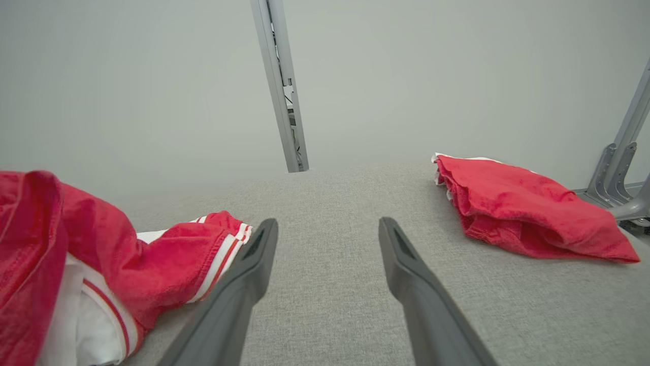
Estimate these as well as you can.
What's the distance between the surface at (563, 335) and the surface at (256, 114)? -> 0.692 m
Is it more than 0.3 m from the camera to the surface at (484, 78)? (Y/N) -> Y
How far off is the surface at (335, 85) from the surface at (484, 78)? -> 0.397 m
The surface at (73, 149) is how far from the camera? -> 0.711 m
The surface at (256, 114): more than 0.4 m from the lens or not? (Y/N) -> Y
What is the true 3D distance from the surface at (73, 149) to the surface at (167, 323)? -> 0.823 m
